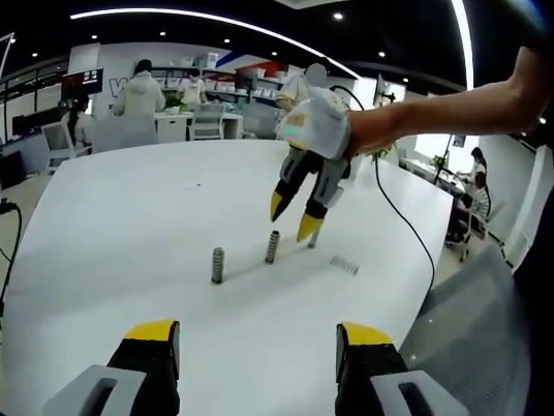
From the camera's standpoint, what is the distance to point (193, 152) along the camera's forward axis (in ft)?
2.905

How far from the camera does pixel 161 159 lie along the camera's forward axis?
0.750 m

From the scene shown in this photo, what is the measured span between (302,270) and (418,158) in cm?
567.7

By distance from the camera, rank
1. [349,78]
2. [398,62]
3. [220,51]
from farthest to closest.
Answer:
[349,78] > [220,51] > [398,62]

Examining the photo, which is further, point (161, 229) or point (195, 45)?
point (195, 45)

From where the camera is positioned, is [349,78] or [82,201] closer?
[82,201]

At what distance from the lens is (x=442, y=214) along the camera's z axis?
0.851 metres

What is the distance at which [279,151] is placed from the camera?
1166 millimetres

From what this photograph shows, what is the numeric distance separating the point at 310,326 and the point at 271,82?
241.44 inches

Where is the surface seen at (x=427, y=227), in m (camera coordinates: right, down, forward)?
(0.543, 0.056, 0.649)

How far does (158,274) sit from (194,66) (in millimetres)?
5884

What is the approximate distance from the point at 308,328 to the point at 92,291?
307 millimetres

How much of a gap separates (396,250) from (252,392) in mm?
441

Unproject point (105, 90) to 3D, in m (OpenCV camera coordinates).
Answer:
(-4.059, -3.012, 3.526)

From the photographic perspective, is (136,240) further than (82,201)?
No

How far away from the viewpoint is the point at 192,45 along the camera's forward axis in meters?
4.174

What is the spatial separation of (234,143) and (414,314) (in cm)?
114.2

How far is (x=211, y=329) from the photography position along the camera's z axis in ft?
0.725

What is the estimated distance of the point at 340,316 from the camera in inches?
10.79

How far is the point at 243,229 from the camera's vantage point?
1.403ft

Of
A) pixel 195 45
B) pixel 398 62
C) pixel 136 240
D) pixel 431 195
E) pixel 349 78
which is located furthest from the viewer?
pixel 349 78

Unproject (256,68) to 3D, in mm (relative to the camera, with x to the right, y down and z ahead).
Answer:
(-499, -3983, 5311)

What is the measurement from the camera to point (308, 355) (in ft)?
0.696
